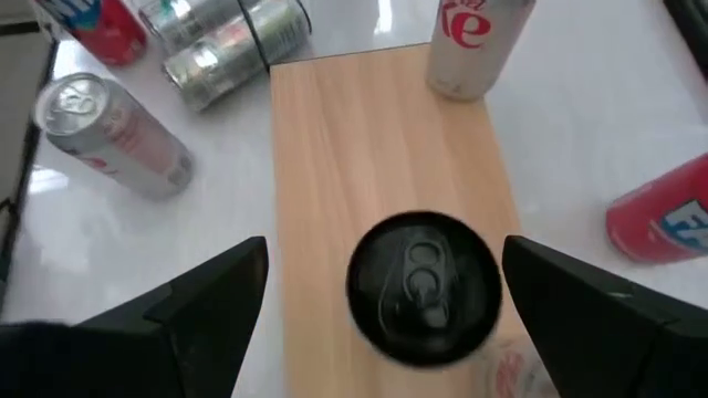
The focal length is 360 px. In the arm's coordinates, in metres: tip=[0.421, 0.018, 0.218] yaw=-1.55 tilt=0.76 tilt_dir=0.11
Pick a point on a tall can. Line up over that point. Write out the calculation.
Tall can: pixel (478, 23)
Spot straight below the gripper: (387, 318)
Offset right in the picture ≈ 0.068 m
Offset up in the picture ≈ 0.179 m
Picture right, in the arm's axes = (cos(yaw), sin(yaw)) = (cos(-1.55), sin(-1.55)) = (0.021, -1.000)
Picture up, in the arm's axes = (-sin(yaw), cos(yaw)) = (1.000, 0.021)
Move = offset right · picture right + offset up · picture up = 0.068 · (0.021, -1.000) + 0.179 · (1.000, 0.021) = (0.180, -0.064) m
New position = tip + move = (0.421, 0.018) + (0.180, -0.064) = (0.601, -0.046) m
Distance to move = √(0.180² + (-0.064)²) = 0.191 m
Lined up before the move (within 0.02 m)? 0.191 ≥ 0.02, so no
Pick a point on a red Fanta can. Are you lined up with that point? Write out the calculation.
Red Fanta can: pixel (657, 216)
Spot straight below the gripper: (387, 318)
Offset right in the picture ≈ 0.200 m
Offset up in the picture ≈ 0.065 m
Picture right, in the arm's axes = (cos(yaw), sin(yaw)) = (cos(-1.55), sin(-1.55)) = (0.021, -1.000)
Picture up, in the arm's axes = (-sin(yaw), cos(yaw)) = (1.000, 0.021)
Move = offset right · picture right + offset up · picture up = 0.200 · (0.021, -1.000) + 0.065 · (1.000, 0.021) = (0.069, -0.199) m
New position = tip + move = (0.421, 0.018) + (0.069, -0.199) = (0.490, -0.181) m
Distance to move = √(0.069² + (-0.199)²) = 0.211 m
Lined up (within 0.02 m)? 0.211 ≥ 0.02, so no
